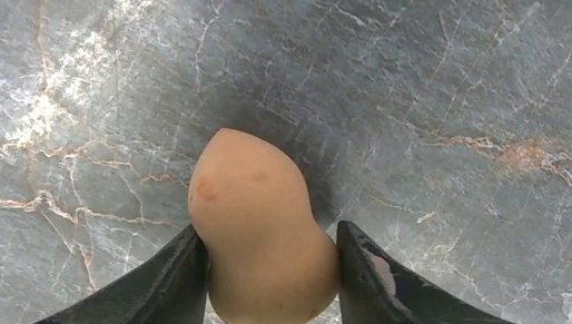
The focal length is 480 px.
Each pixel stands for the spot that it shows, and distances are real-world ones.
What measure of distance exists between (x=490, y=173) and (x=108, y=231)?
12.3 cm

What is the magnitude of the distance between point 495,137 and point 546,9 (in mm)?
40

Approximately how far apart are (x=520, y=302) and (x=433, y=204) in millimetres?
56

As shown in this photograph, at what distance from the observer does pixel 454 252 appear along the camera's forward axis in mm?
165

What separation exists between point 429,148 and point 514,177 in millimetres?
33

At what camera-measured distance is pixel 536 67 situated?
14.7 centimetres

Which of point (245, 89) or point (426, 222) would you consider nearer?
point (245, 89)

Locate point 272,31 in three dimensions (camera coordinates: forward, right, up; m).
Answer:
(0.134, -0.004, 0.036)

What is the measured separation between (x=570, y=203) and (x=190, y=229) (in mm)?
128

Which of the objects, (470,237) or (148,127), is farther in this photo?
(470,237)

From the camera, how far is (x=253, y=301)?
0.13 metres

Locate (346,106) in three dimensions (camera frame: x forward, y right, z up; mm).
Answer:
(144, 18, 16)

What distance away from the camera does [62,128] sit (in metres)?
0.14

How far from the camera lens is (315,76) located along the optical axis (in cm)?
14.0

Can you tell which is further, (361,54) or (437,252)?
(437,252)

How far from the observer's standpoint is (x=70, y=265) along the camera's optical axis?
15.0 cm

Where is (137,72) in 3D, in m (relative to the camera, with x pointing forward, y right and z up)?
(0.133, -0.041, 0.025)

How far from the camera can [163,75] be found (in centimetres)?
13.4

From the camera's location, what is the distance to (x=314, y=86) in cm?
14.0

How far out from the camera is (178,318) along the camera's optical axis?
0.10 meters

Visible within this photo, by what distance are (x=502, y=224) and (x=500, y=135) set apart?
0.03 meters
